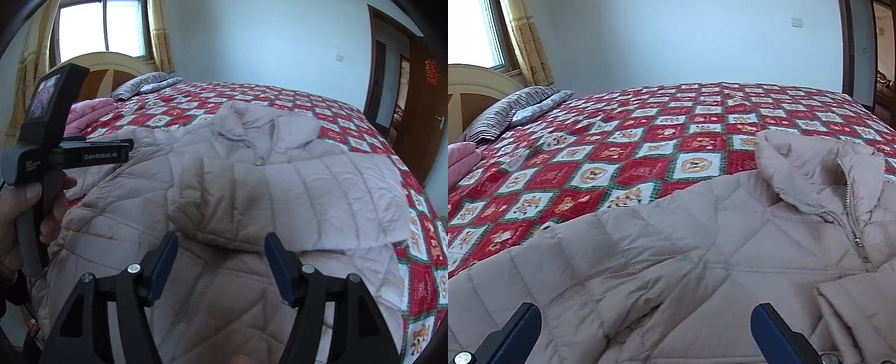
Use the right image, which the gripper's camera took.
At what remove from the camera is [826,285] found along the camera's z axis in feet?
0.603

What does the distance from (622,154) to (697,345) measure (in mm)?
436

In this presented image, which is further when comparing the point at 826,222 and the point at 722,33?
the point at 722,33

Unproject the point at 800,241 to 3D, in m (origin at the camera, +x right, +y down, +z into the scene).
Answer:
(0.135, 0.056, 0.234)

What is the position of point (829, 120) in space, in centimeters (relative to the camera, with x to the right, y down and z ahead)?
(46.5, -20.4, 63.5)

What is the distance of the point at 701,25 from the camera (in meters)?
1.791

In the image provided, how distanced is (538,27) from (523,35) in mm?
478

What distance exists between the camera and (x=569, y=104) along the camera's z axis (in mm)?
1251

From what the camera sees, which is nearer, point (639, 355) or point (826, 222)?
point (639, 355)

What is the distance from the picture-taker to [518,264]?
0.187 meters

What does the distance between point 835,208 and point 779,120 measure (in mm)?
402

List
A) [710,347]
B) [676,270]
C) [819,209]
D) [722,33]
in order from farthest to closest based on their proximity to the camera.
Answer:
[722,33] > [819,209] > [676,270] > [710,347]

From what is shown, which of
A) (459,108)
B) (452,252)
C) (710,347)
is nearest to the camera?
(710,347)

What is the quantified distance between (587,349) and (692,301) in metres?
0.090

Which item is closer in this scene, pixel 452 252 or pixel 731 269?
pixel 731 269

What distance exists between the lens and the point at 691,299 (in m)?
0.179

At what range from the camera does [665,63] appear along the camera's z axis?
199.9 centimetres

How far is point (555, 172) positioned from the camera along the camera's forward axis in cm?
48.1

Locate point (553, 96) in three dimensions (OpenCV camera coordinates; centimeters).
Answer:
(-65.4, -51.9, 128.8)

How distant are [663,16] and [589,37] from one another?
0.673 meters

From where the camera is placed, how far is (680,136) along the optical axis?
22.24 inches

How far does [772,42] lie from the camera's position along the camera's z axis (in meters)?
1.759

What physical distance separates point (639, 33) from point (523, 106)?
1.254 m
